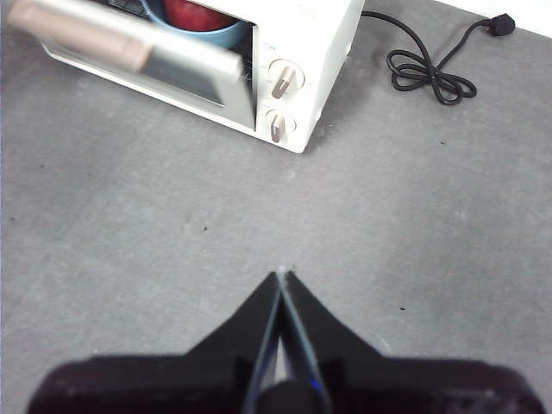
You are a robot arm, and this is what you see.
Query: Which one is farther, camera-wise: the spot at pixel x=416, y=316 or the spot at pixel x=457, y=150?
Result: spot at pixel x=457, y=150
Query: From the camera, how far is the spot at pixel x=410, y=234? In inches, please. Leave out the unit.
Result: 19.4
Query: How far is the apple from me, looking through this camera? In inches, please. Leave out the unit.
Result: 15.1
